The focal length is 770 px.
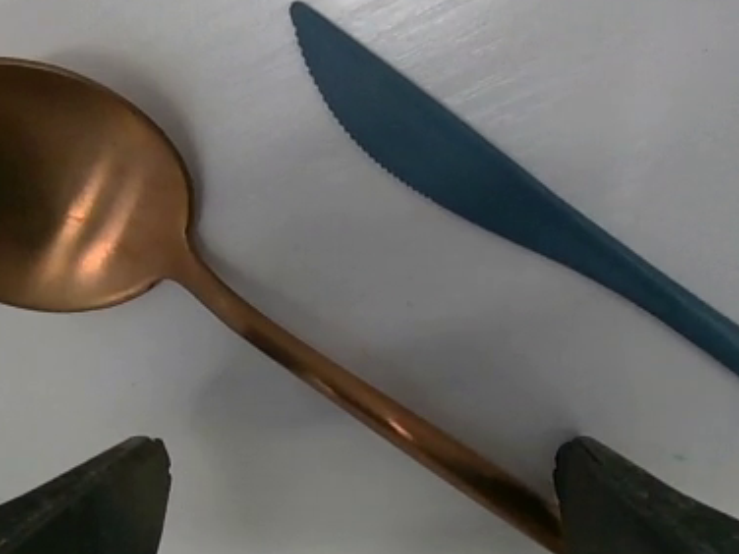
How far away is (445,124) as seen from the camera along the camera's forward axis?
0.418 feet

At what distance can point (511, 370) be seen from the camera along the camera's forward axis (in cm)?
14.1

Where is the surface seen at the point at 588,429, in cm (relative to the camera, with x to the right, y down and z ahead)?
(4.1, 2.9, 14.2)

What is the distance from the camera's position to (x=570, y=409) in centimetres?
14.1

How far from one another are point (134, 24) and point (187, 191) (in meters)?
0.028

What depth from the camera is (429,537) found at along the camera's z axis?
160 mm

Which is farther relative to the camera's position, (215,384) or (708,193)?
(215,384)

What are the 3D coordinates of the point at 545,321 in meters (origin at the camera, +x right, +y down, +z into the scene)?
(0.031, 0.008, 0.136)

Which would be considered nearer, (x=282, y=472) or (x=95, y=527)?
(x=95, y=527)

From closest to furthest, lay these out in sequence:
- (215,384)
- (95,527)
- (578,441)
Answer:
1. (95,527)
2. (578,441)
3. (215,384)

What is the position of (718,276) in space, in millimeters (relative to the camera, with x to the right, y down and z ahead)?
(58, 0, 126)

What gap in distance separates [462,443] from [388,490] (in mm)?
21

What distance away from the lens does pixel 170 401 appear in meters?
0.162

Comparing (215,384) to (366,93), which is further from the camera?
(215,384)

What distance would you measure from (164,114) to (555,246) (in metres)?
0.071

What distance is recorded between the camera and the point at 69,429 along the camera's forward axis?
171mm

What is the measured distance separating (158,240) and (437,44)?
59 mm

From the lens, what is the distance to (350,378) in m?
0.147

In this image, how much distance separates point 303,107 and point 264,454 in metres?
0.073

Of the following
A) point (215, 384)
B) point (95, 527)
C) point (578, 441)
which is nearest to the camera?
point (95, 527)

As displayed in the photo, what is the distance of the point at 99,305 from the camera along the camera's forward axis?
0.480 ft

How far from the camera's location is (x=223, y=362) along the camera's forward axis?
0.509ft

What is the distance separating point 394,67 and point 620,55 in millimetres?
35
